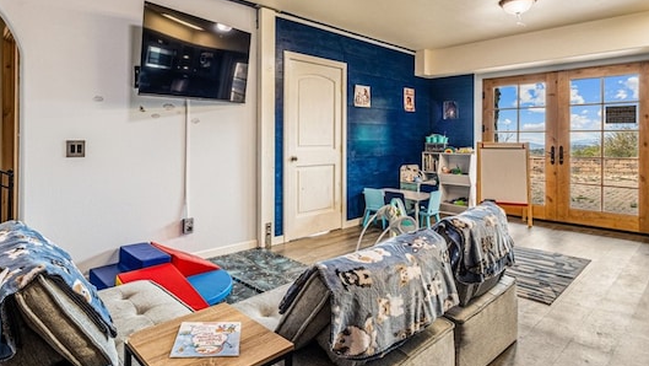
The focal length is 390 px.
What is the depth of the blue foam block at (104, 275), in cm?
288.3
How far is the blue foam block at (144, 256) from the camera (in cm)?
294.3
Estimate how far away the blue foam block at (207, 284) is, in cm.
276.2
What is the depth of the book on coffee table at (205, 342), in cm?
120.8
